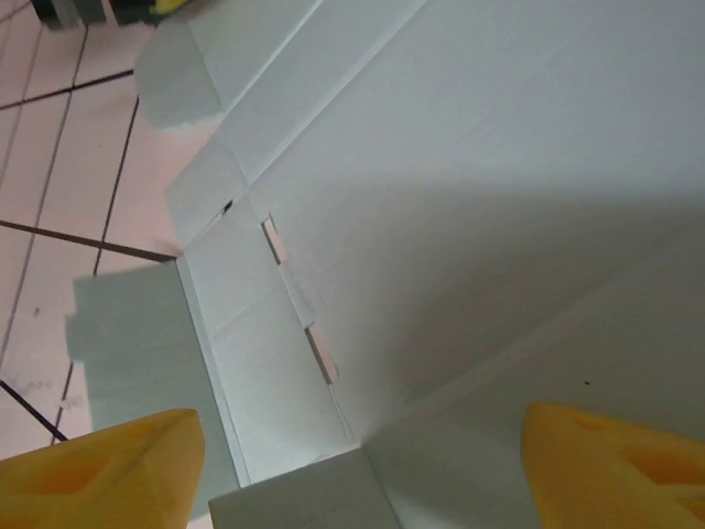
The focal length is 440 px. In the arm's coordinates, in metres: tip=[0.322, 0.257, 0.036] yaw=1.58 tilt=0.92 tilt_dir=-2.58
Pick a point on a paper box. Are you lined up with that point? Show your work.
Paper box: pixel (463, 143)
Where the gripper would land, going straight down: (415, 422)
Gap right in the image ≈ 0.021 m
Gap up in the image ≈ 0.073 m
Image right, in the arm's axes = (cos(yaw), sin(yaw)) = (cos(1.58), sin(1.58)) = (-0.009, 1.000)
Image up, in the arm's axes = (-sin(yaw), cos(yaw)) = (-1.000, -0.009)
Move = gap right * image right + gap up * image up = 0.021 * (-0.009, 1.000) + 0.073 * (-1.000, -0.009) = (-0.073, 0.020) m
New position = tip + move = (0.322, 0.257) + (-0.073, 0.020) = (0.249, 0.277) m
Distance to move = sqrt((-0.073)^2 + 0.020^2) = 0.076 m
Lined up (within 0.02 m)? 0.076 >= 0.02, so no
